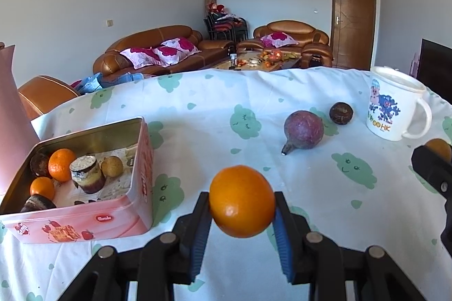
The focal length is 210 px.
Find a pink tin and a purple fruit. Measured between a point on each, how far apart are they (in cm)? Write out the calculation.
Pink tin: pixel (75, 221), depth ≈ 13.4 cm
Purple fruit: pixel (303, 131), depth ≈ 23.5 cm
Gap in the image plane ≈ 23.2 cm
Depth gap = 23.5 − 13.4 = 10.1 cm
Straight-line distance = √(gap in the image plane² + depth gap²) = √(23.2² + 10.1²) = 25.3 cm
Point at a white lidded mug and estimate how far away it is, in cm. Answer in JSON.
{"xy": [394, 108], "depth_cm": 24.5}
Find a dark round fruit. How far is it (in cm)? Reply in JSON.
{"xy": [341, 112], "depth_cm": 30.8}
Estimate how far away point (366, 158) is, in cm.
24.3
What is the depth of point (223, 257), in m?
0.148
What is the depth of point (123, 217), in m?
0.148
